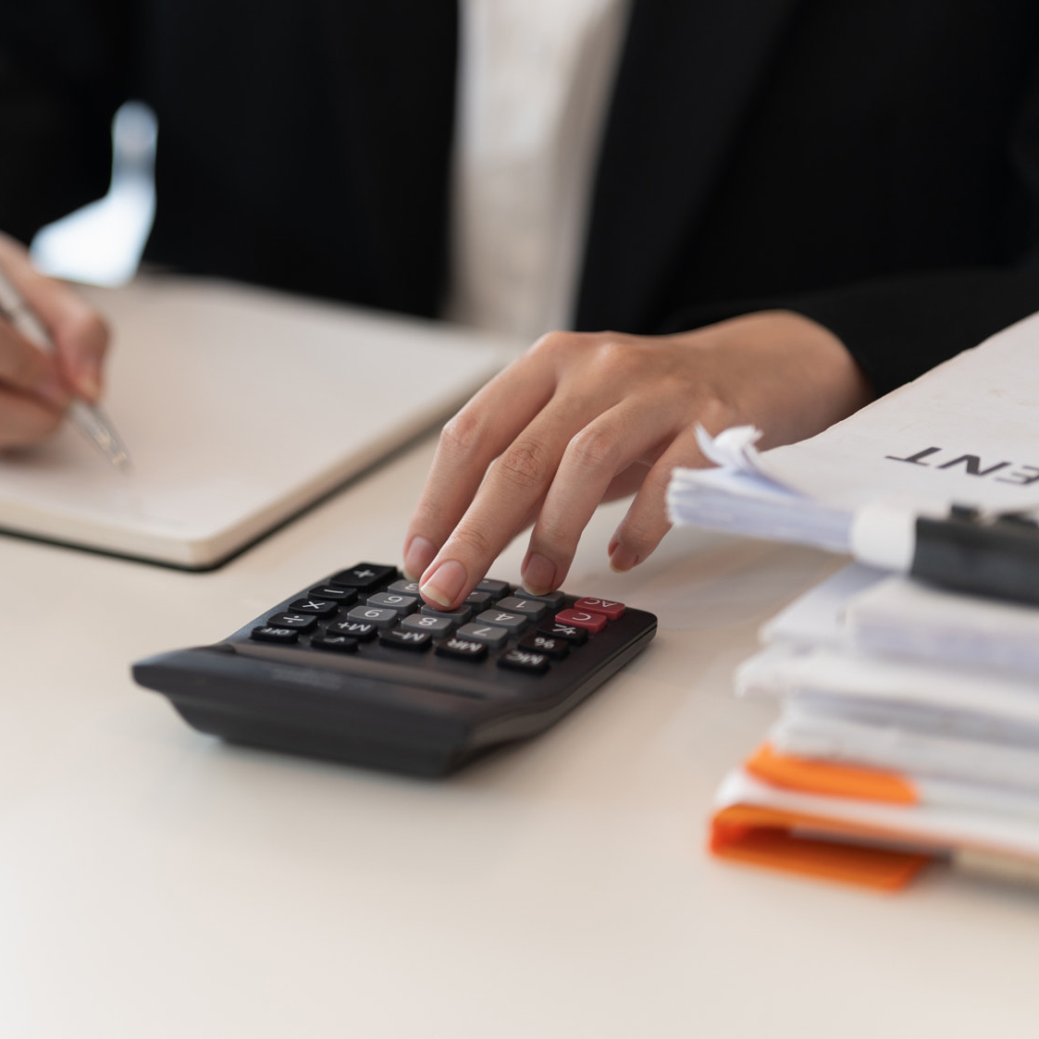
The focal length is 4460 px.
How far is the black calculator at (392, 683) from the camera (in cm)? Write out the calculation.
Edge pixels: (134, 676), (654, 617)
True size ≈ 15.5 cm
Apparent size = √((654 - 134)² + (676 - 617)²) = 523 px
Depth = focal length · true size / apparent size = 4460 · 15.5 / 523 = 132.2 cm
